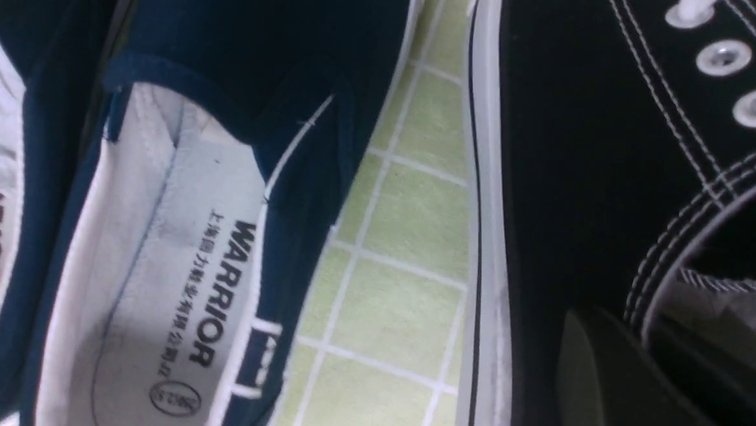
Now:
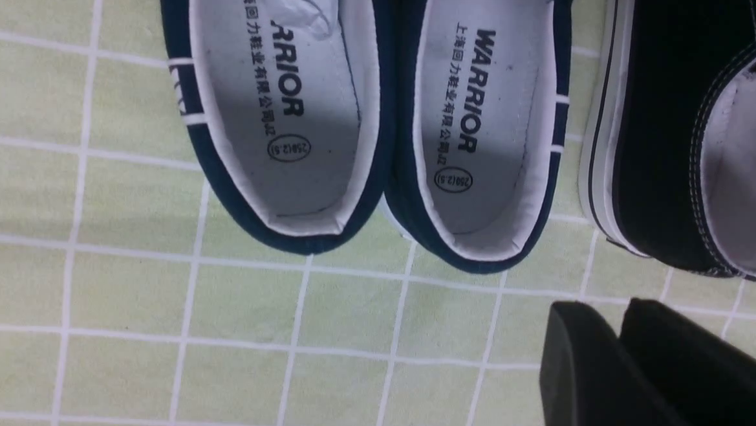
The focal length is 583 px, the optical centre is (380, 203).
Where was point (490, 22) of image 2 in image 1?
[250, 215]
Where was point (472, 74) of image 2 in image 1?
[221, 271]
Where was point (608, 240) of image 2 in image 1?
out of view
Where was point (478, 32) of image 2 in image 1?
[237, 223]
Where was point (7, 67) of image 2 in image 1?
out of view
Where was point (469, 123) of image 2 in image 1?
[208, 330]
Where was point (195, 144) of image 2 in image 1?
out of view
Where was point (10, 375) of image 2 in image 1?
out of view
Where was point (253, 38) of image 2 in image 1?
out of view
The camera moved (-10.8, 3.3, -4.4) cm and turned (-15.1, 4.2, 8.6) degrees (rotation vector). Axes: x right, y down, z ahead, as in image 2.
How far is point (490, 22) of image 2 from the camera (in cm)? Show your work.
Match in image 1: (250, 215)
Lens distortion: small
Without the rotation = (250, 215) rotated by (15.1, -4.2, -8.6) degrees = (192, 82)
Disparity in x = 192 − 490 = -298 px
Pixels from centre = 192 − 380 = -188 px
Depth = (focal length × move right − pixels from centre × move ahead) ÷ disparity = (583 × (-10.8) − (-188) × (-4.4)) ÷ (-298) = (-6296.4 − 827.2) ÷ (-298) = -7123.6 ÷ (-298) = 23.9 cm
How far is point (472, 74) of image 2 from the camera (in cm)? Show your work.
Match in image 1: (221, 271)
Lens distortion: small
Without the rotation = (221, 271) rotated by (15.1, -4.2, -8.6) degrees = (175, 144)
Disparity in x = 175 − 472 = -297 px
Pixels from centre = 175 − 380 = -205 px
Depth = (focal length × move right − pixels from centre × move ahead) ÷ disparity = (583 × (-10.8) − (-205) × (-4.4)) ÷ (-297) = (-6296.4 − 902) ÷ (-297) = -7198.4 ÷ (-297) = 24.2 cm
